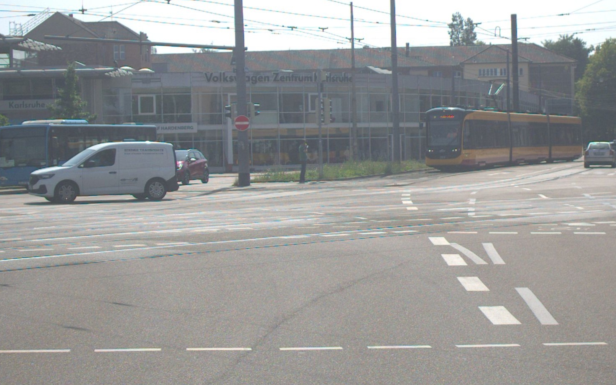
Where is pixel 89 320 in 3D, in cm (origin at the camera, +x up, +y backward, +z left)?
(-116, -1313, 200)

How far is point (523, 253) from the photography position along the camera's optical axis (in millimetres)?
19676

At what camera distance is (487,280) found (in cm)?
1667

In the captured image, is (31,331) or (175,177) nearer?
(31,331)

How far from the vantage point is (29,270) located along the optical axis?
18.0 m

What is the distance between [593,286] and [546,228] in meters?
8.69

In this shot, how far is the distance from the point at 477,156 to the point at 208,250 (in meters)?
55.8

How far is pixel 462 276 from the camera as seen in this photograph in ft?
56.5

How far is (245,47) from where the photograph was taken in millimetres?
55438

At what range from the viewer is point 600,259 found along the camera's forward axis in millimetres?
19131

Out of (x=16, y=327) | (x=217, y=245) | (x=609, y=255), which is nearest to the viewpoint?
(x=16, y=327)

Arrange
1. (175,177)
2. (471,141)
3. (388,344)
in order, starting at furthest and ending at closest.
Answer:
(471,141)
(175,177)
(388,344)

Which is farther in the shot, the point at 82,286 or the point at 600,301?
the point at 82,286

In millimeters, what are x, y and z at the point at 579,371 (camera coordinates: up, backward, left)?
(-1253, -10102, -1916)

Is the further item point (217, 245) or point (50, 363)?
point (217, 245)

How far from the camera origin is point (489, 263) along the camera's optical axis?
18.7 metres

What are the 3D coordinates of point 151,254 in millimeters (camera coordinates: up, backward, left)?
(-861, -20021, 2181)

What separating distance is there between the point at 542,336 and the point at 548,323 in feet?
3.03

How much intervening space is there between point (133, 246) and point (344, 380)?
41.4 feet

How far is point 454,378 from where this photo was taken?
32.0 feet

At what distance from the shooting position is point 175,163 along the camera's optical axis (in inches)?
1720

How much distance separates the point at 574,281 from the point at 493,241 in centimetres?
559

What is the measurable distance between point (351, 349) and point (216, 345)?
108 centimetres
